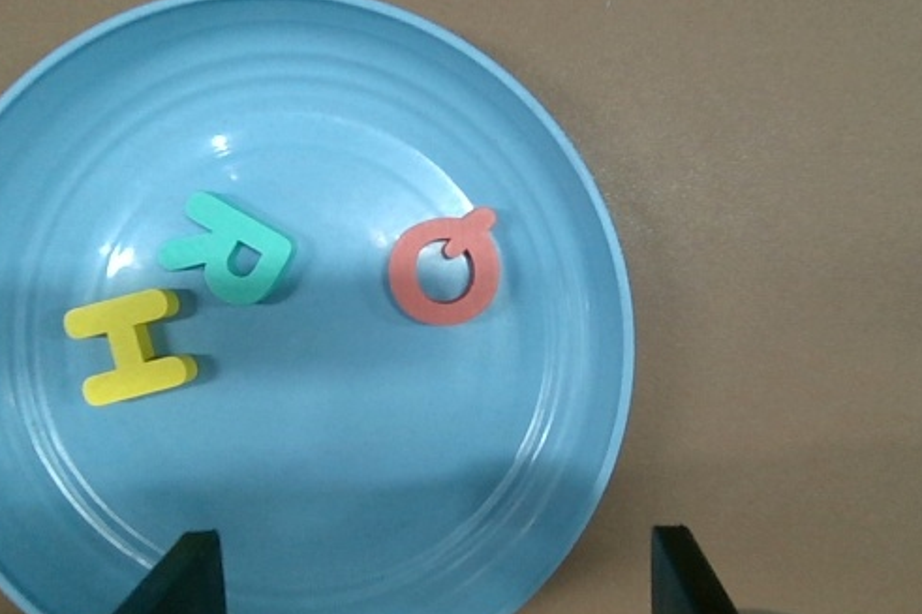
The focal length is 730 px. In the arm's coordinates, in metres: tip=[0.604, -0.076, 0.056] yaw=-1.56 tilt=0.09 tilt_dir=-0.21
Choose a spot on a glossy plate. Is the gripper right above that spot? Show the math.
Glossy plate: at (502, 552)
Where the gripper would land: (445, 466)
Error right in the image ≈ 0.016 m
Error up in the image ≈ -0.022 m
Image right, in the arm's axes = (cos(yaw), sin(yaw)) = (cos(-1.56), sin(-1.56)) = (0.011, -1.000)
Image up, in the arm's axes = (-sin(yaw), cos(yaw)) = (1.000, 0.011)
Move = error right × image right + error up × image up = 0.016 × (0.011, -1.000) + (-0.022) × (1.000, 0.011) = (-0.022, -0.016) m
New position = tip + move = (0.604, -0.076) + (-0.022, -0.016) = (0.582, -0.092) m
Distance to move = √((-0.022)² + (-0.016)²) = 0.027 m
Lined up (within 0.02 m)? 0.027 ≥ 0.02, so no
